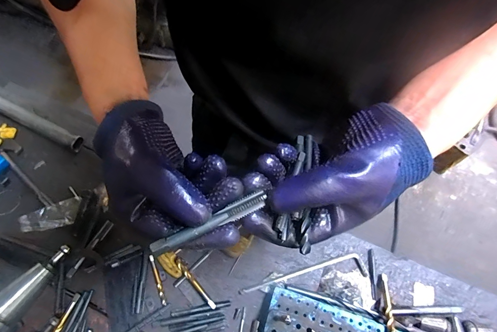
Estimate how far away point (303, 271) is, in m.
0.390
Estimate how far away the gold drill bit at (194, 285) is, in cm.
38.7
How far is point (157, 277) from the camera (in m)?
0.393
